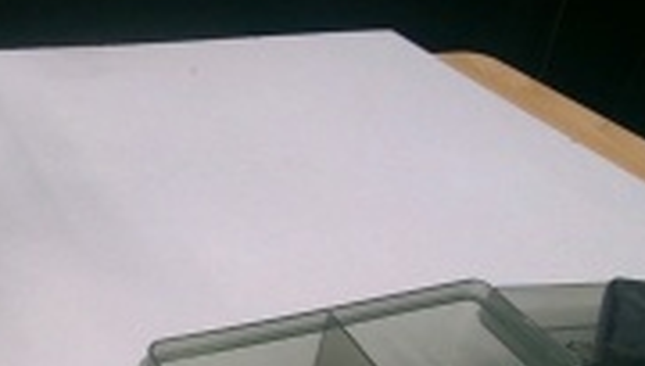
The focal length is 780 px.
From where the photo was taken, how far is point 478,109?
56.3cm

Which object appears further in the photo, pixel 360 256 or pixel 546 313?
pixel 360 256

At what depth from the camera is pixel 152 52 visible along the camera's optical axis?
54.8cm

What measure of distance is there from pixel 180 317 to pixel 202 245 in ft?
0.17

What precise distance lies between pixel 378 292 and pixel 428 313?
0.07 m

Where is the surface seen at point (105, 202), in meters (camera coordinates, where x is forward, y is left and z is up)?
(0.364, 0.104, -0.009)

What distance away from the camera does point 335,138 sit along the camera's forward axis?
1.565 ft

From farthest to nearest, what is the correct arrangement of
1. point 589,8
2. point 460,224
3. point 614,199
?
point 589,8, point 614,199, point 460,224

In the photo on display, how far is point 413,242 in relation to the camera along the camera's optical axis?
1.279ft

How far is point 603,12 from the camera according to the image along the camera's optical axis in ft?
4.56

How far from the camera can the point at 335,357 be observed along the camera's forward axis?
25.4 centimetres

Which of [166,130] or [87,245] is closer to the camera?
[87,245]

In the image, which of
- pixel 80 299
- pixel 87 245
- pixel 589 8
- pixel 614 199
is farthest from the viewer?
pixel 589 8

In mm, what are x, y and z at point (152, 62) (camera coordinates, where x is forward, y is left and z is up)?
(529, 116, 82)

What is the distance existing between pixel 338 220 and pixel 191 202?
0.07 metres

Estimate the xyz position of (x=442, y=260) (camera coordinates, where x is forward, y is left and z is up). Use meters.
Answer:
(0.382, -0.054, -0.037)

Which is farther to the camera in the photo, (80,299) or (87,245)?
(87,245)

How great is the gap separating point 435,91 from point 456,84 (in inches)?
1.15

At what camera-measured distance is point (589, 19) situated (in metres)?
1.41

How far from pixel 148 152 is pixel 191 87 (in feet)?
0.33

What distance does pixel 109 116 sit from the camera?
44.5cm

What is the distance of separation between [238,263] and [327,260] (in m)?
0.04

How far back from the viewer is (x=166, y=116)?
45.9cm
